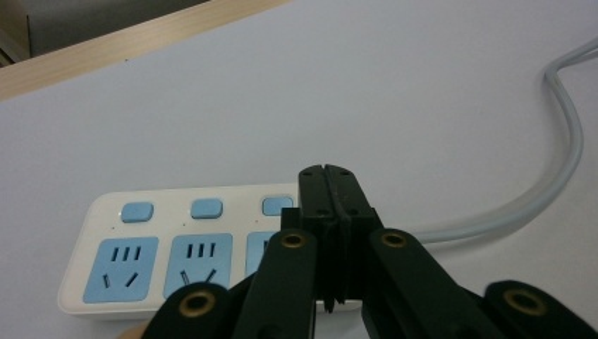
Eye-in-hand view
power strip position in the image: (140,246)
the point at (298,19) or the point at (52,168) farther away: point at (298,19)
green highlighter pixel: green highlighter not visible
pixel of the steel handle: steel handle not found
